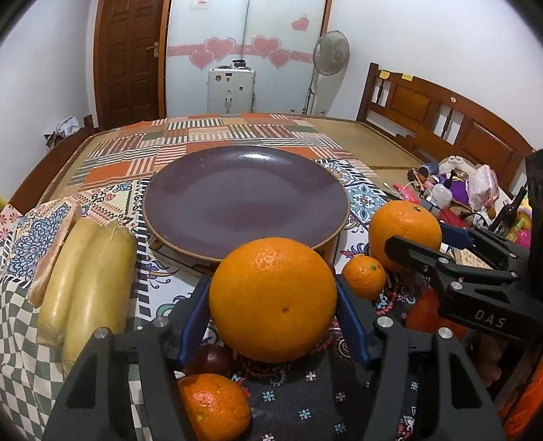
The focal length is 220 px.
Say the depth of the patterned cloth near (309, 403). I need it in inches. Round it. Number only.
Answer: 3
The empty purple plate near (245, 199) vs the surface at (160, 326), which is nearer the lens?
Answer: surface at (160, 326)
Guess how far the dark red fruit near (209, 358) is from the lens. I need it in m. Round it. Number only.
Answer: 0.09
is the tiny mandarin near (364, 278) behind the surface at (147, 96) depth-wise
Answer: no
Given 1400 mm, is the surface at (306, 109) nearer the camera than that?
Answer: no
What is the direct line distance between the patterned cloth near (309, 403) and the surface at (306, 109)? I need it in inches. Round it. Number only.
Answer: 90
